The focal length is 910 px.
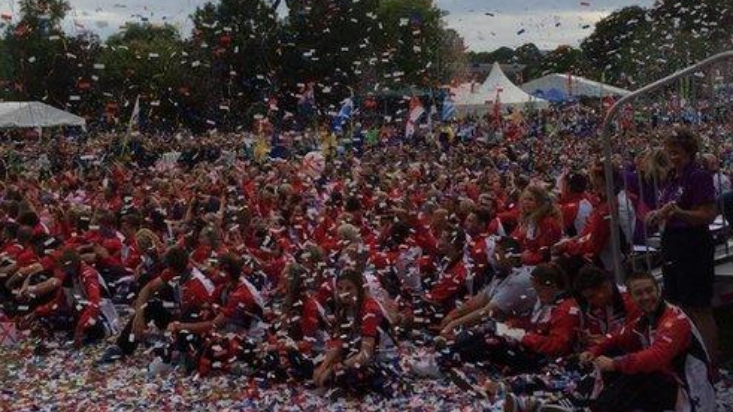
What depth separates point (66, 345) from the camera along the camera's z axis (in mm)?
9987

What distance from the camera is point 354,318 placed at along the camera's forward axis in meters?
7.65

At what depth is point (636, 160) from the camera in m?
8.05

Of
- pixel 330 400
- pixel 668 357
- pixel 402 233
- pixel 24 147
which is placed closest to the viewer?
pixel 668 357

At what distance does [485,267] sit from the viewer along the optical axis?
9202mm

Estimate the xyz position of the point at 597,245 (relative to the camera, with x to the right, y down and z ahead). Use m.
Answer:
(1.96, 0.34, 7.77)

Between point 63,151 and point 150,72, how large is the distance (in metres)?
30.9

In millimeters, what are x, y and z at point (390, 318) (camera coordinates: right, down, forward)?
(208, 981, 7911)

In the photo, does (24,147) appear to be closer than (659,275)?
No

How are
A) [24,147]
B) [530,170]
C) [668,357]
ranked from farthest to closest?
[24,147], [530,170], [668,357]

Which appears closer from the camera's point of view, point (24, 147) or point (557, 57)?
point (24, 147)

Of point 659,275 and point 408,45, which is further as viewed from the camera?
point 408,45

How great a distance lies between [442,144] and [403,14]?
46535 mm

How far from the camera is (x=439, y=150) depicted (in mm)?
23185

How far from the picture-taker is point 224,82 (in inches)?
1998

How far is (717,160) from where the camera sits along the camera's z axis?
712cm

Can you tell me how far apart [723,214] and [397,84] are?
4732 cm

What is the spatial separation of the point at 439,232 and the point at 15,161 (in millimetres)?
20382

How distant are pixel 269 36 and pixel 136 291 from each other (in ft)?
141

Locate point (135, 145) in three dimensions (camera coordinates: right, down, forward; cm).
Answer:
(-694, -181, 2716)

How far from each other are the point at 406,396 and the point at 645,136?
6824 millimetres

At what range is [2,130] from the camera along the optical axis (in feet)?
140

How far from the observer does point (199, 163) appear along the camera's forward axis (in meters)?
22.8
